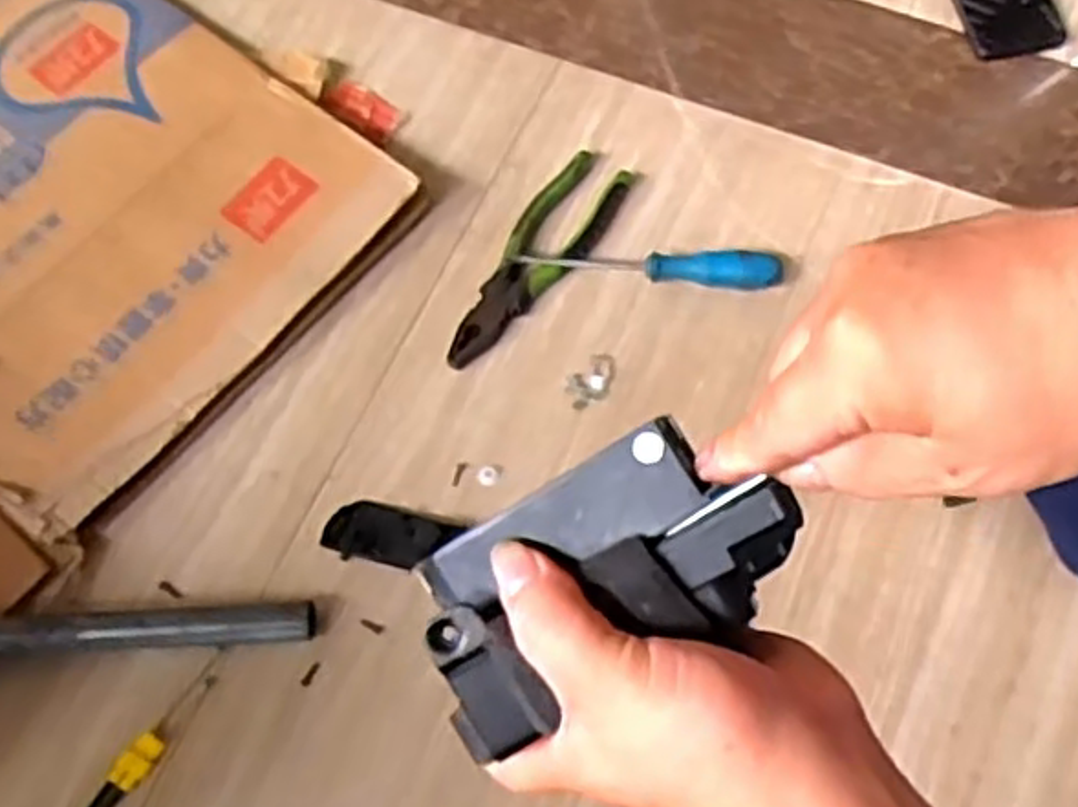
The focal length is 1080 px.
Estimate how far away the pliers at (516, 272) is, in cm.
81.0
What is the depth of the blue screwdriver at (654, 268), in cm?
81.4
